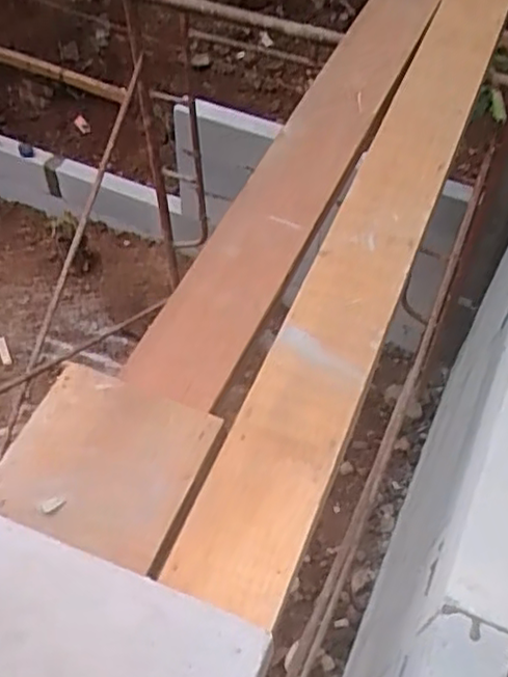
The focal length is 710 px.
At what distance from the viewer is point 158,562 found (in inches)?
43.23

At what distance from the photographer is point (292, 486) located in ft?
3.83

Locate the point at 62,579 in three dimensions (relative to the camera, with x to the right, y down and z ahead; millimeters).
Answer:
(-255, 322, 950)

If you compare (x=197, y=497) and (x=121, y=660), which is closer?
(x=121, y=660)

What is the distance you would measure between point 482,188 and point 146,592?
6.337 ft

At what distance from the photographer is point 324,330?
1366mm

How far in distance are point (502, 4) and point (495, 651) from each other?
190.6 cm

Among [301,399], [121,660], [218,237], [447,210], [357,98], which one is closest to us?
[121,660]

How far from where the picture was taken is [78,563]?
3.169 feet

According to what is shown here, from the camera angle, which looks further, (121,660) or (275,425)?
(275,425)

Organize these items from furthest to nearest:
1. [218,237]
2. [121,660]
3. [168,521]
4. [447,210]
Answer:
[447,210]
[218,237]
[168,521]
[121,660]

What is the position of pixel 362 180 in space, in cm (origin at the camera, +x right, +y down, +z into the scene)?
(25.7, -37.7, 169.4)

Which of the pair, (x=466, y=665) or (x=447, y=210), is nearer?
(x=466, y=665)

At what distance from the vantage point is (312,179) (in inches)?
65.44

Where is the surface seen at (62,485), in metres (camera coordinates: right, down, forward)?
(-0.315, 0.242, 1.175)

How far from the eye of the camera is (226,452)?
1.22 metres

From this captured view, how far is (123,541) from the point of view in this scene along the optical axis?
1.12m

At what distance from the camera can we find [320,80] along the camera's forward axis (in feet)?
6.27

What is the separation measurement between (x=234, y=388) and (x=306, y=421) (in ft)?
0.48

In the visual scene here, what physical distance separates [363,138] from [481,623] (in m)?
1.18

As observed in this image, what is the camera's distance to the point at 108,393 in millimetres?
1277

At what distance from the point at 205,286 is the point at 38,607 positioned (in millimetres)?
724

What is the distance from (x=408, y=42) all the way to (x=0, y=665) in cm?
181.0
